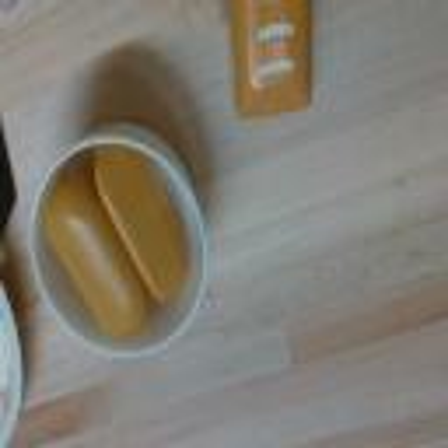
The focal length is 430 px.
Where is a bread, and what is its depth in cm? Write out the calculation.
Pixel: (271, 54)
Edges: (236, 59), (309, 59)
Size in pixels = 309 - 236 = 73 px
True size ≈ 4.2 cm
Distance from the camera = focal length · true size / size in pixels = 430 · 4.2 / 73 = 24.7 cm
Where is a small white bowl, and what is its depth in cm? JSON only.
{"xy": [190, 264], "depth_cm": 29.6}
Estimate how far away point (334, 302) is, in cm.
34.7
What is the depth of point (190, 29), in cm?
26.7
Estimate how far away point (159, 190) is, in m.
0.28
